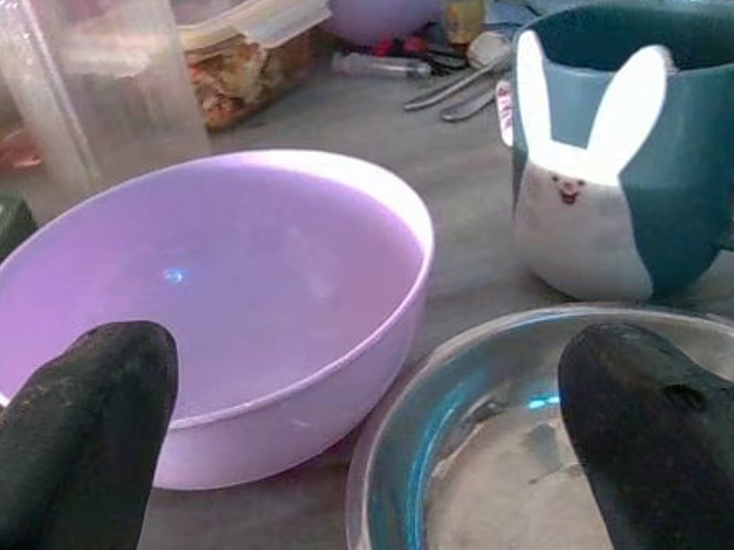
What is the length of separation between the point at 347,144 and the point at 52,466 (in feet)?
1.16

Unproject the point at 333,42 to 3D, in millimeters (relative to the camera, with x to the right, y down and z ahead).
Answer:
(-27, -184, 537)

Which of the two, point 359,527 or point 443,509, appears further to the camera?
point 443,509

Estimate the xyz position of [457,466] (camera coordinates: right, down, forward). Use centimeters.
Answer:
(2.7, 5.6, 19.3)

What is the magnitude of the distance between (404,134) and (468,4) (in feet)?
0.46

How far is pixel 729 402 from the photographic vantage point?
73mm

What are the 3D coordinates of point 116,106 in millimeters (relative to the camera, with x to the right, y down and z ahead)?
(-119, -81, 316)

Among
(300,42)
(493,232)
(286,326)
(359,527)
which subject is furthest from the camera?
(300,42)

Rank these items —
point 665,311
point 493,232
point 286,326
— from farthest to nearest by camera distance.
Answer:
point 493,232
point 286,326
point 665,311

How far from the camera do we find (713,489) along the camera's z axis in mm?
66

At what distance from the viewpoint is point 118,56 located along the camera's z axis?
12.16 inches

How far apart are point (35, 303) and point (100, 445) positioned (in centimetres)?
16.7

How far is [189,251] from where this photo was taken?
254 mm

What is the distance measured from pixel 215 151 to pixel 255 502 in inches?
10.59

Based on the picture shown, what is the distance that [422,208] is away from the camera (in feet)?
0.68

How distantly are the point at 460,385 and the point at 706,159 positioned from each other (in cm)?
10.1

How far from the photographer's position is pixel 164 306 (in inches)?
9.63

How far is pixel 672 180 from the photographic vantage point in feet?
0.69

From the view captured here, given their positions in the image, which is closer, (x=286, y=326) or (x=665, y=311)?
(x=665, y=311)

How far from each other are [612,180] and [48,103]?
0.815ft

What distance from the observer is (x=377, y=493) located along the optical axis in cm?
17.1

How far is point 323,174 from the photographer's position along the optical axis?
248mm

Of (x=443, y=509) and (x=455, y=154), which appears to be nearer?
(x=443, y=509)
